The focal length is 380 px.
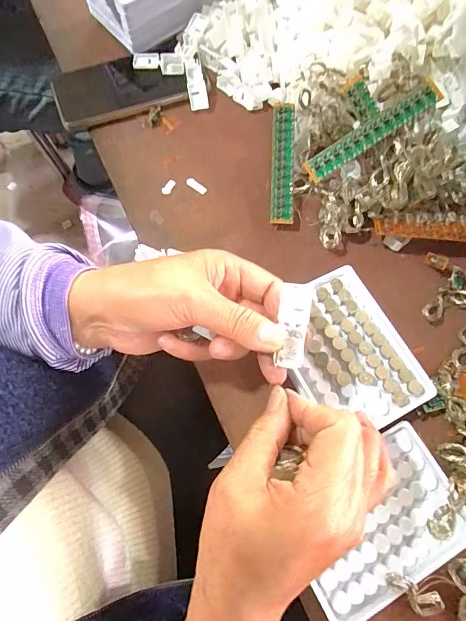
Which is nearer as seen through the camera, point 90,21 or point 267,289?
point 267,289

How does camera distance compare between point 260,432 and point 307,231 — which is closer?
point 260,432

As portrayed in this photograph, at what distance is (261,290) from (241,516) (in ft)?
0.455

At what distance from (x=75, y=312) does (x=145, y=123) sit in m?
0.274

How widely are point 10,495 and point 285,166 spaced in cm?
35.0

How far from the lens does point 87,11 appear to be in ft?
1.597

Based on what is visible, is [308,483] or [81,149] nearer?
[308,483]

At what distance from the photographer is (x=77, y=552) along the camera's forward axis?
251 mm

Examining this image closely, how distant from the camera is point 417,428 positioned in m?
0.321

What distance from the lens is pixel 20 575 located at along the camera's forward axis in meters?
0.217

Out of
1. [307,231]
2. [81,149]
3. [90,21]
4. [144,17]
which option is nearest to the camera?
[307,231]

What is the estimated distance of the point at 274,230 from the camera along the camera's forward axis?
0.382 m

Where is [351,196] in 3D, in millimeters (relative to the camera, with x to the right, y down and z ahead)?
(112, -108, 363)

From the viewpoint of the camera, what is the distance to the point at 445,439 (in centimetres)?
31.5

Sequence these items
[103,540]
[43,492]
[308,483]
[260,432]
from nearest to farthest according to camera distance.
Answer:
[308,483], [260,432], [43,492], [103,540]

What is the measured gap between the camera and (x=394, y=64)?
369 millimetres

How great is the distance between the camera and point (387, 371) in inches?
12.34

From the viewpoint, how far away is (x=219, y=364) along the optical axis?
1.114 ft

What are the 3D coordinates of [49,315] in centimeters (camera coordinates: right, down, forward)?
(-11.8, 0.3, 24.7)

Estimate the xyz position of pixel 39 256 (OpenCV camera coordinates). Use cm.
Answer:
(-12.7, -3.5, 25.3)

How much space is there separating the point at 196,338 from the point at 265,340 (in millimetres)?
53

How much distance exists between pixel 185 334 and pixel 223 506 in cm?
10.9

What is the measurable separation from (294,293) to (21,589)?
9.18 inches
